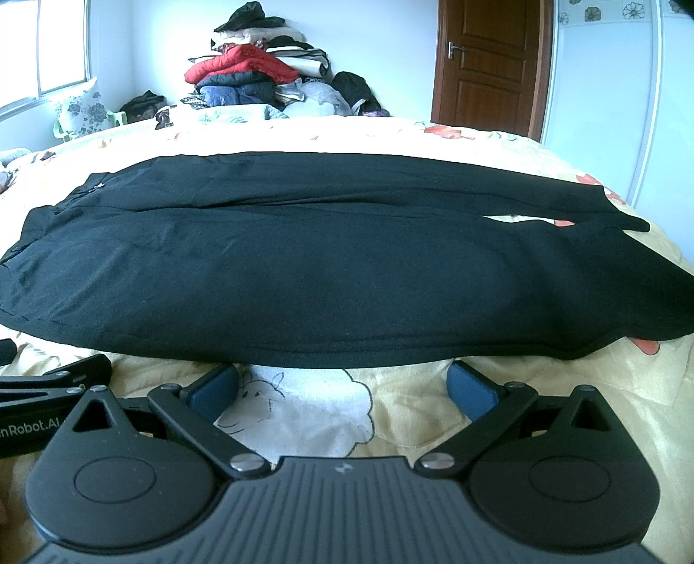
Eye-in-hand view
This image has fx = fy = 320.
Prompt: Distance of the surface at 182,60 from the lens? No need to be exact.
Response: 7 feet.

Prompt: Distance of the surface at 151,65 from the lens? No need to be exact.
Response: 7 feet.

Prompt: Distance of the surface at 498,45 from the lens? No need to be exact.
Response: 6 feet.

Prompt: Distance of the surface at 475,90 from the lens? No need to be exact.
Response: 7 feet.

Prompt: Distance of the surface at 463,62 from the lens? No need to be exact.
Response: 6 feet.

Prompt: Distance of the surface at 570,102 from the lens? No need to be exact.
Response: 5 feet.

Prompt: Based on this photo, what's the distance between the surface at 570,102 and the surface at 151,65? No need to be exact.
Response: 11 feet.

